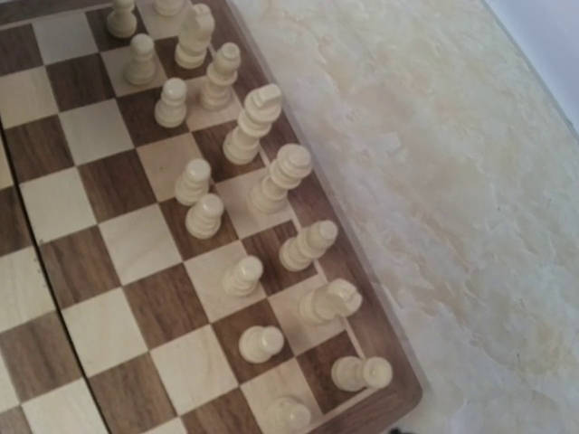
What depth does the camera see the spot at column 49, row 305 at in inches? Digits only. 7.2
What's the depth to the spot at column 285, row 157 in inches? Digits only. 7.5
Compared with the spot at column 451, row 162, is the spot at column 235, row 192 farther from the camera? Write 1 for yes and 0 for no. 0
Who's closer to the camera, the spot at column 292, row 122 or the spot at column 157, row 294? spot at column 157, row 294
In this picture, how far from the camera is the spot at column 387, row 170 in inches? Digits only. 11.6
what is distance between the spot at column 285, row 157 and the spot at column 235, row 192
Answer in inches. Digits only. 1.8
